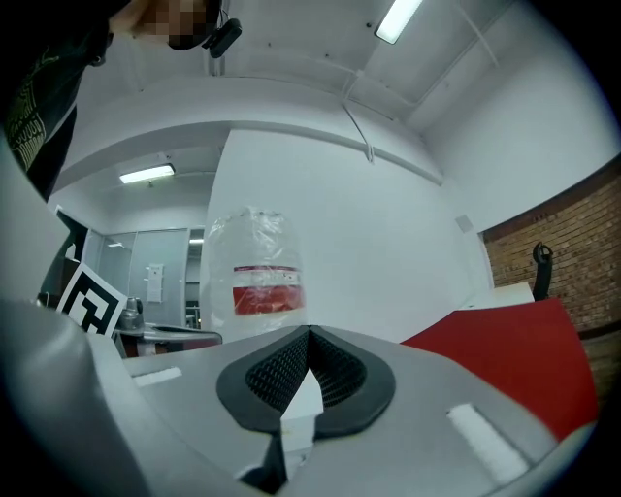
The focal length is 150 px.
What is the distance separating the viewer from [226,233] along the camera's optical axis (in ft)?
0.97

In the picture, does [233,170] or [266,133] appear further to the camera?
[266,133]

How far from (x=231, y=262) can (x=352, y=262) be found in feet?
1.71

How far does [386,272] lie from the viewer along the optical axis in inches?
27.71

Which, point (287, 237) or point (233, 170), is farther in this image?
point (233, 170)

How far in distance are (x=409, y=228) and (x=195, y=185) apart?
3180 millimetres

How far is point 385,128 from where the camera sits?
1136 millimetres

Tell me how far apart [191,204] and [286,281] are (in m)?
2.86

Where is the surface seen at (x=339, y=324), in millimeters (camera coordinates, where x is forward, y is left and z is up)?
(562, -115, -313)

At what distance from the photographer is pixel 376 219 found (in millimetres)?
782

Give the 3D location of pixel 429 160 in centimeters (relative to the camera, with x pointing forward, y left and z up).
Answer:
(126.7, -136.2, 102.2)

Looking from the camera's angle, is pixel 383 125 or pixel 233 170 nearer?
pixel 233 170

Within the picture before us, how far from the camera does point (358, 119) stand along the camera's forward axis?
101.7 centimetres

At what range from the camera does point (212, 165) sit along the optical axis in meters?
1.75

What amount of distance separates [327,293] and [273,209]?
0.43 metres

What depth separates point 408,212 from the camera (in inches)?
35.70

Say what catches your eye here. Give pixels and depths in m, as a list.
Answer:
- bottle (258,272): 0.276 m

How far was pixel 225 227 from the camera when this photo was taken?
0.30 metres
